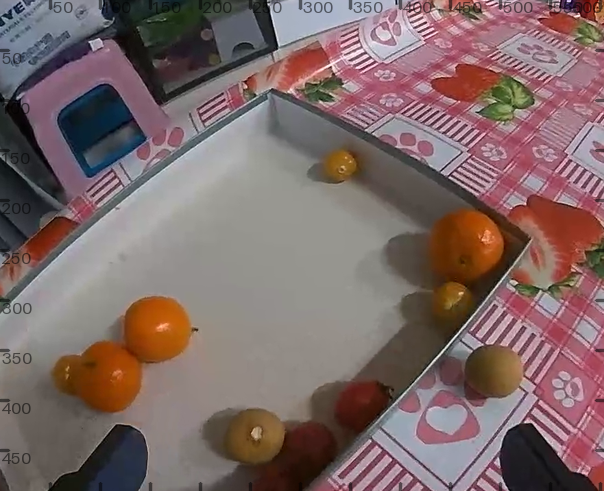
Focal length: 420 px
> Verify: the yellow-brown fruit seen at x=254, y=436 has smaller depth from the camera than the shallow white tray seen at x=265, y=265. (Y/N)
Y.
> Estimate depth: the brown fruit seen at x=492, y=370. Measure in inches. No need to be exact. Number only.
7
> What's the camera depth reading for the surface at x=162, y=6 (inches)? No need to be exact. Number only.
47
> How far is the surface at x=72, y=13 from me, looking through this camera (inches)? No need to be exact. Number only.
31
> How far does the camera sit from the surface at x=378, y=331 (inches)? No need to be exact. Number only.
8
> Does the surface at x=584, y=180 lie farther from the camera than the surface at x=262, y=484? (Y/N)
Y.
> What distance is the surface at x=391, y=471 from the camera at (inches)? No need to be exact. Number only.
7
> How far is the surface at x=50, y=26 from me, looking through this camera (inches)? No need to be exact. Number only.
30
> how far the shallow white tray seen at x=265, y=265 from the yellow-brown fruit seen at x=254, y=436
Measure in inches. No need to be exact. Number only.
4
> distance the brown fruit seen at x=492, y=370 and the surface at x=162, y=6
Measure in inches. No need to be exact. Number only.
57
